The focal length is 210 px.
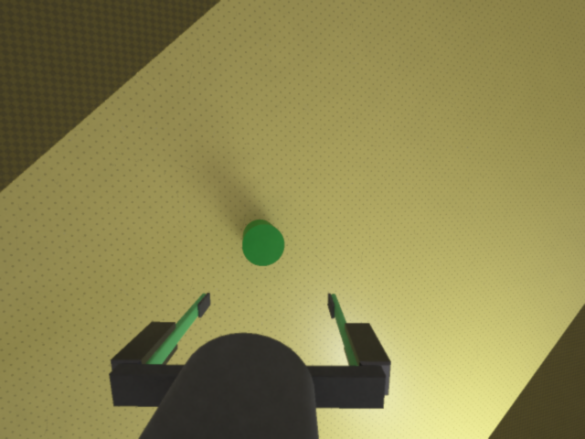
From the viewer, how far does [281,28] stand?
0.864 ft

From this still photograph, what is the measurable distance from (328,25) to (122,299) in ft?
1.43

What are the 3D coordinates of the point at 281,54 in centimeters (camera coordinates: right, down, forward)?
(-1.3, -21.2, 26.6)

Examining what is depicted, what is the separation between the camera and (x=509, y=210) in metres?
0.37

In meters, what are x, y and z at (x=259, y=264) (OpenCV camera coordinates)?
(-0.035, 0.047, 0.215)

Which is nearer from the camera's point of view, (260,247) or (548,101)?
(260,247)

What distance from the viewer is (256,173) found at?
27.0 centimetres

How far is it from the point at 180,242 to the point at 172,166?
9.2 cm

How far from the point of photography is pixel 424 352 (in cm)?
35.6

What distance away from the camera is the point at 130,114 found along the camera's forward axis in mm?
235

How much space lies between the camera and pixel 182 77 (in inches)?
9.57

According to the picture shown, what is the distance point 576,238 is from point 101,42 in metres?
1.78

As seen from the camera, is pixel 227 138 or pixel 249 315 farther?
pixel 249 315

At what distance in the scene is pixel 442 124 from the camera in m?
0.33

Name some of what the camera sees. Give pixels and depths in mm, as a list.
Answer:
- cylinder (262, 242): 214 mm

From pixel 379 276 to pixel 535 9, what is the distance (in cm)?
52.2

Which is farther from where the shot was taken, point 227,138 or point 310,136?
point 310,136

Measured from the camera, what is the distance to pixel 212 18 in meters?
0.24
